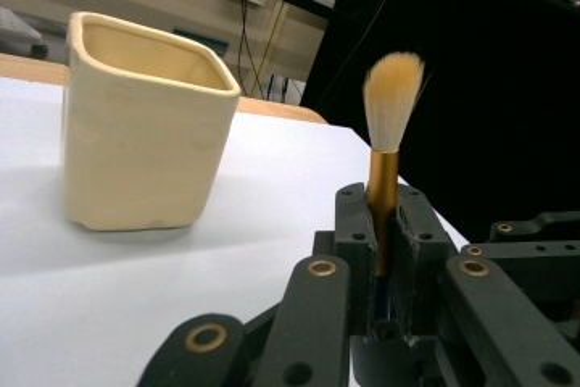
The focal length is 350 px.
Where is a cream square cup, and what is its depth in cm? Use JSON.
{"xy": [152, 91], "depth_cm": 17.2}
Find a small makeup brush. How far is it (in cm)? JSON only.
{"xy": [392, 84], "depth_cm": 8.8}
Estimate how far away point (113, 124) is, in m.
0.173
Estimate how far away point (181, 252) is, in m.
0.233
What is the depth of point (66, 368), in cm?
15.5
